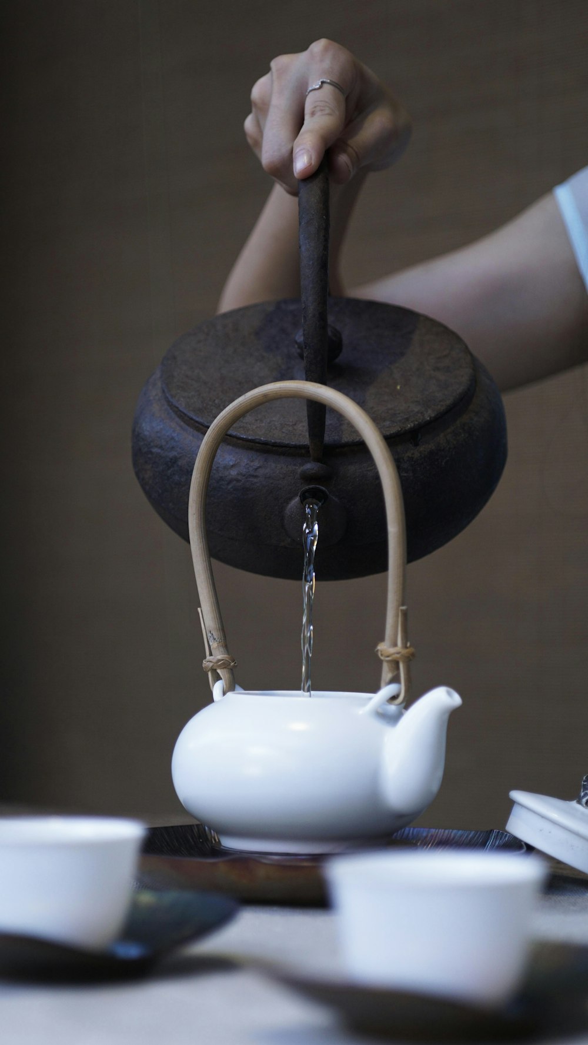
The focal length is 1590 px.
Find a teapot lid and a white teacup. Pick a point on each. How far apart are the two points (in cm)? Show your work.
Teapot lid: at (368, 370), depth ~ 90.9 cm
White teacup: at (437, 921), depth ~ 52.6 cm
Difference in the image plane ~ 21.9 cm
Depth difference = 90.9 - 52.6 = 38.3 cm
Straight-line distance = sqrt(difference in the image plane**2 + depth difference**2) = sqrt(21.9**2 + 38.3**2) = 44.1 cm
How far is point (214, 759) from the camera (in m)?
0.751
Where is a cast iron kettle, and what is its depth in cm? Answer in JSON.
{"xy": [317, 446], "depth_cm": 83.5}
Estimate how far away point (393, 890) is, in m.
0.526
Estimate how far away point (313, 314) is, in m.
0.834
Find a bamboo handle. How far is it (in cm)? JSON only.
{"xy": [391, 520], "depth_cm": 76.6}
